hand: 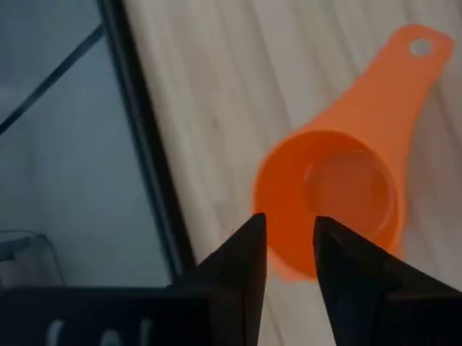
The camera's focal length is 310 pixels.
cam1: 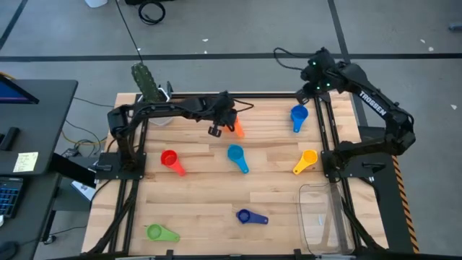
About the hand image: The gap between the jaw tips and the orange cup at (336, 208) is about 11.1 cm.
